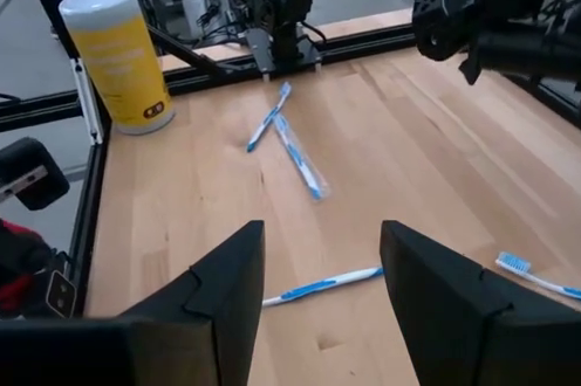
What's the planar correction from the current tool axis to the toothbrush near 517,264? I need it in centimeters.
right by 23.5 cm; down by 18.4 cm
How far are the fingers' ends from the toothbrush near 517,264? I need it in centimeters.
39.2 cm
